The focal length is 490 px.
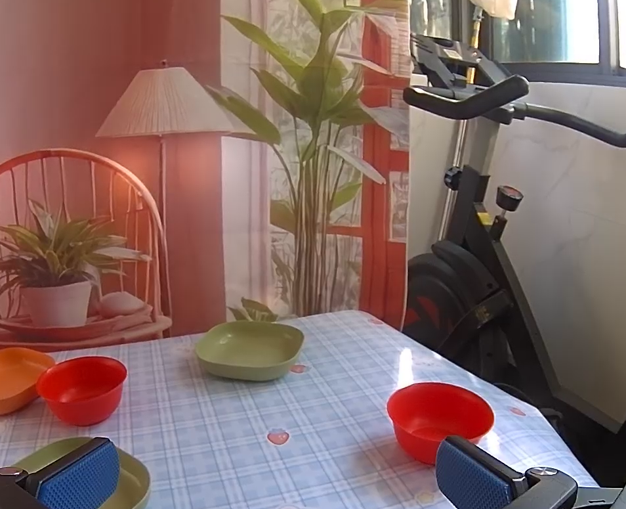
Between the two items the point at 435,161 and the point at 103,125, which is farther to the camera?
the point at 435,161

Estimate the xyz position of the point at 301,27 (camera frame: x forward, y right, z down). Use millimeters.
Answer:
(874, -16, -437)

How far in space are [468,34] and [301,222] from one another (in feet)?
3.099

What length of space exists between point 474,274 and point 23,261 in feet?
2.951

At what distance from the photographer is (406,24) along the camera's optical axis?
942mm

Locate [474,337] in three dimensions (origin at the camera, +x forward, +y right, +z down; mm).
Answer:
(982, 341, 167)

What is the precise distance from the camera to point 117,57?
0.773m

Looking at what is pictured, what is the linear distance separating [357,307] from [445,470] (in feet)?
3.107

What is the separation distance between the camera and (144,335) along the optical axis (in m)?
0.931

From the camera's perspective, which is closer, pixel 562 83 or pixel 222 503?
pixel 222 503

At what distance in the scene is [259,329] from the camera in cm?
75.1

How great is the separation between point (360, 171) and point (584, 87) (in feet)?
1.985

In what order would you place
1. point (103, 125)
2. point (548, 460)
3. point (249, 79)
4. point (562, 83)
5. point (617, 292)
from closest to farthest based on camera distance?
1. point (548, 460)
2. point (103, 125)
3. point (249, 79)
4. point (617, 292)
5. point (562, 83)

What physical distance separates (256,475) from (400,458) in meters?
0.155

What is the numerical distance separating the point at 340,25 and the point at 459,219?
48.7cm

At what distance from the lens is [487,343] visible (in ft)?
3.181

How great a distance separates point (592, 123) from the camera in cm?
90.8

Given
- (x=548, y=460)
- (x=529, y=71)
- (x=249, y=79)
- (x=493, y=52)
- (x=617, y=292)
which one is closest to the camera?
(x=548, y=460)

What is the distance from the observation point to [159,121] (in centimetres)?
83.1

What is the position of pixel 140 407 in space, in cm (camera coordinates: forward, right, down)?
(57.3, -21.9, 19.0)

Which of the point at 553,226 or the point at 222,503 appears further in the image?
the point at 553,226

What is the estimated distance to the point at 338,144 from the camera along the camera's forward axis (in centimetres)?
96.3

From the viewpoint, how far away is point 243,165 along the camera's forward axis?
0.911m
